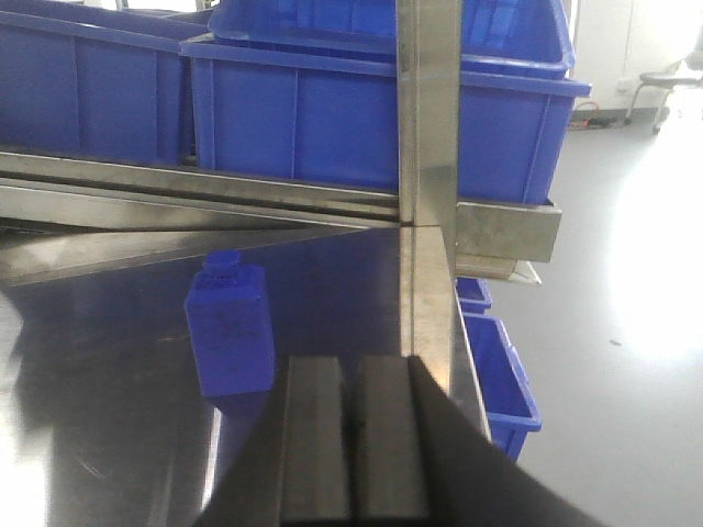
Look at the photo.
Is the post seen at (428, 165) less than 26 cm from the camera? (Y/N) N
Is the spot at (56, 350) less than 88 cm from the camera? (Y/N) Y
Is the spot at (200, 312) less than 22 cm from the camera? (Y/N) N
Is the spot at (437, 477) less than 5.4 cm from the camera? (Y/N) N
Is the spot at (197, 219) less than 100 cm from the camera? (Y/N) Y
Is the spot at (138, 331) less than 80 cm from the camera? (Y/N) Y
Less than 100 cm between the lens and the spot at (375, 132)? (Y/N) Y
